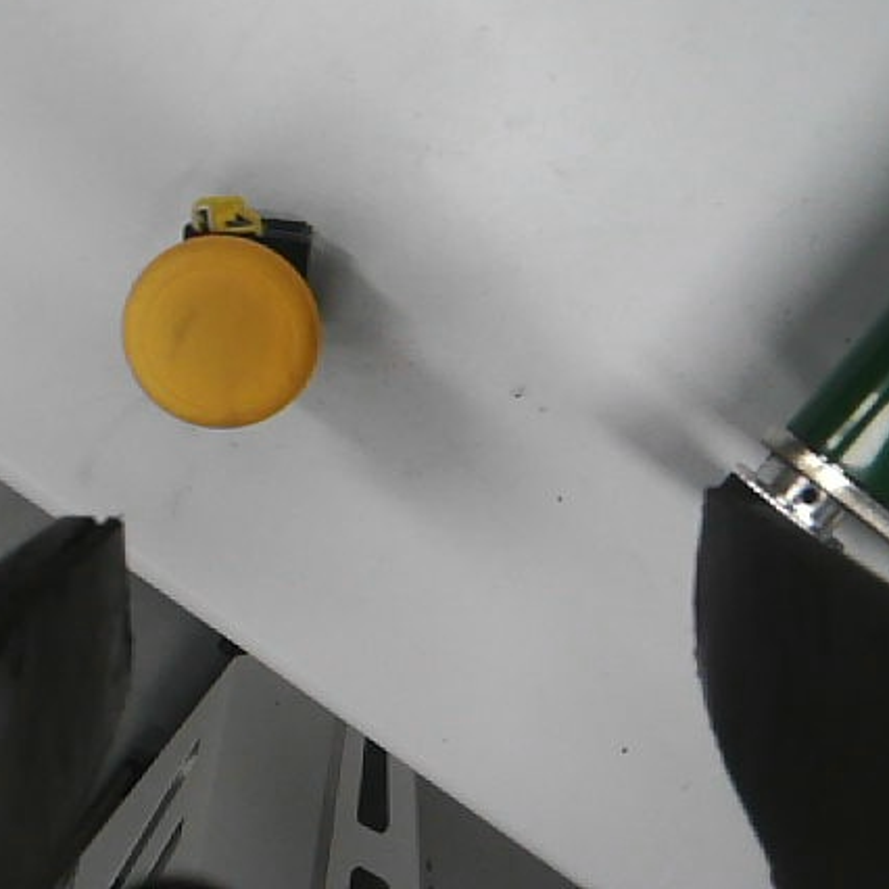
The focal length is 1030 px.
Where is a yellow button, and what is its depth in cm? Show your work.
Pixel: (222, 324)
Edge pixels: (124, 331), (320, 331)
Span in the image = 320 - 124 = 196 px
True span ≈ 3.8 cm
Distance from the camera = focal length × true span / span in the image = 1030 × 3.8 / 196 = 20.0 cm
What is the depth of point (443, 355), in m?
0.28
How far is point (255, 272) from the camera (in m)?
0.20
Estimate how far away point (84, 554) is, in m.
0.10
